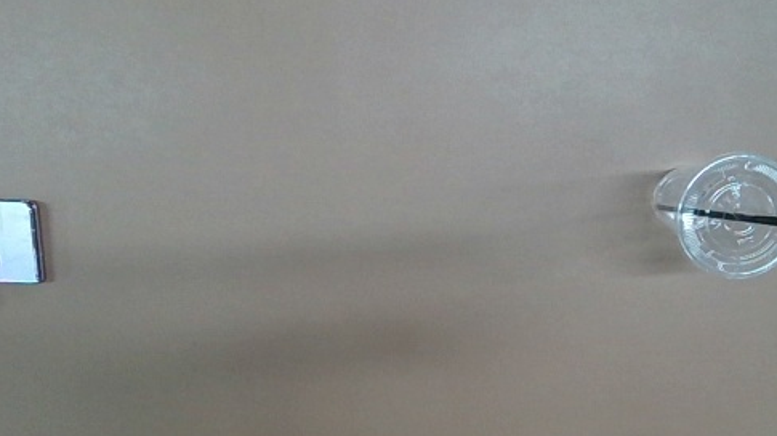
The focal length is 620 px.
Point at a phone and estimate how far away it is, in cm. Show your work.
Pixel: (2, 246)
Edges: (1, 201), (1, 282)
Apparent span = 282 - 201 = 81 px
Physical span ≈ 8.6 cm
Depth = focal length × physical span / apparent span = 620 × 8.6 / 81 = 65.8 cm
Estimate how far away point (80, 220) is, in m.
0.64
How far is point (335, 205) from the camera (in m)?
0.63
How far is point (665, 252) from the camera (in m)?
0.63
